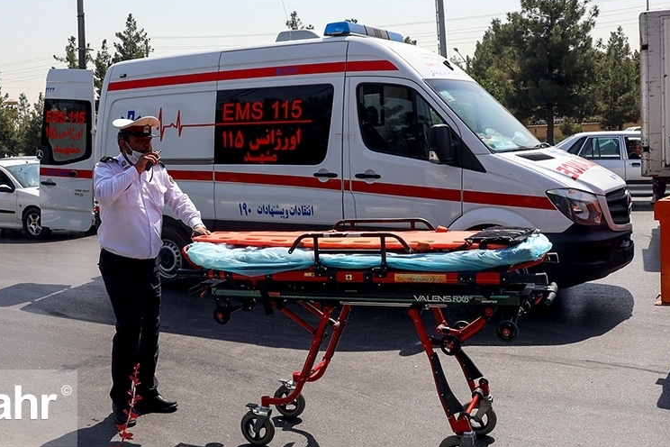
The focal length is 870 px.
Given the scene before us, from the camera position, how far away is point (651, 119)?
13.7 m

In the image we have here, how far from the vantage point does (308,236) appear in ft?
16.4

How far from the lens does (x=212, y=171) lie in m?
9.80

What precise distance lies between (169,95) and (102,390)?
4.63 metres

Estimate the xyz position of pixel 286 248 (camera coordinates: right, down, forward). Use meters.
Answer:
(-0.28, 0.14, 5.06)

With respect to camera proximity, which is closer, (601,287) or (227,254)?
(227,254)

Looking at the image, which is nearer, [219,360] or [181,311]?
[219,360]

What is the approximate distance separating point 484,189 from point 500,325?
12.9ft

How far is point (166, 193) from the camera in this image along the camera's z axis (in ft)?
19.2

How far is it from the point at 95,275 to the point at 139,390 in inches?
246

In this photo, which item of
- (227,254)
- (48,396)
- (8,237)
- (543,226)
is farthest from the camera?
(8,237)

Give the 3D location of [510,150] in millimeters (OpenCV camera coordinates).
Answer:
(1696, -706, 8476)

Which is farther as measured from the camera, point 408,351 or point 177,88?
point 177,88

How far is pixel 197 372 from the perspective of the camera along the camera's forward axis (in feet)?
22.5

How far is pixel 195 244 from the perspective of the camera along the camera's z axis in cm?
533

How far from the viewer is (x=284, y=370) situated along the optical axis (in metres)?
6.83

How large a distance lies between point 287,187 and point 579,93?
25.3 metres

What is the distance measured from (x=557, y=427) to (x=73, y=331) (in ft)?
15.9

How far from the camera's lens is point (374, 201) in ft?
29.1

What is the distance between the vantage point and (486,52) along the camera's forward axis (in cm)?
5734

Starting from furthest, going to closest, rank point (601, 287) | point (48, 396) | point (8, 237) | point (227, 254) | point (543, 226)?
point (8, 237)
point (601, 287)
point (543, 226)
point (48, 396)
point (227, 254)

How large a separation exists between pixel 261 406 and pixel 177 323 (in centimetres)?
360

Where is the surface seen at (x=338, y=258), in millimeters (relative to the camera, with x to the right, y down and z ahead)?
(16, 192, 4867)
